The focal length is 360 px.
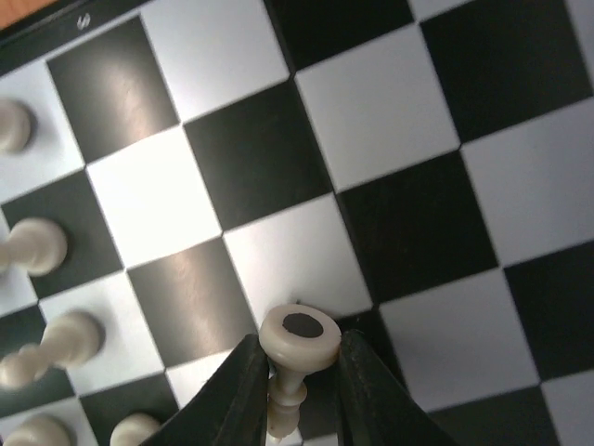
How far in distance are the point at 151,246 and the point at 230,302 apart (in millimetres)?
27

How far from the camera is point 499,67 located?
0.085 metres

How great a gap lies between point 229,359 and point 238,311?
0.090ft

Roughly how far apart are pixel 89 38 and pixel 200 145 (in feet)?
0.142

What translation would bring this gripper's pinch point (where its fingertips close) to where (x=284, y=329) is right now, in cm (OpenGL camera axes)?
(-0.4, 0.9, 1.0)

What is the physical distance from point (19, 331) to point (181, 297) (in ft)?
0.183

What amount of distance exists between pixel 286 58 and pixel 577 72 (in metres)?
0.068

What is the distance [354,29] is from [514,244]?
0.217 feet

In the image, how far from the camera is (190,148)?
98mm

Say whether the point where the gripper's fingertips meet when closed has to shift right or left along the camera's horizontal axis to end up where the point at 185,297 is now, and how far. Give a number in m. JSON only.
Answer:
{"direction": "left", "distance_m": 0.033}

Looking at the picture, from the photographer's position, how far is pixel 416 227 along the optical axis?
0.091 meters

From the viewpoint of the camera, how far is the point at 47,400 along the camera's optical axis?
11.3 cm

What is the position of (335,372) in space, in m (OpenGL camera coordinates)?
(0.010, -0.037, -0.091)

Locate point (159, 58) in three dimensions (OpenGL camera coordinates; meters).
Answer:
(-0.037, 0.044, -0.097)

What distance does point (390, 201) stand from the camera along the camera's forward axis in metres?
0.092

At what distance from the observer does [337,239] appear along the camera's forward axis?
95 mm

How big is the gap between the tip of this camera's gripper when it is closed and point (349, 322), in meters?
0.015

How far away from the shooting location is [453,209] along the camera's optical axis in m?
0.090

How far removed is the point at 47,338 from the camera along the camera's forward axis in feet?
0.322

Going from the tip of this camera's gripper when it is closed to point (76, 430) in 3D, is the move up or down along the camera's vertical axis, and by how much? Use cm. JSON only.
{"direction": "down", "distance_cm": 3.1}

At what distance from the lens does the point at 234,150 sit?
3.79 inches

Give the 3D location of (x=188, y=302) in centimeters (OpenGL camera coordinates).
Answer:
(-3.1, -2.3, -10.3)
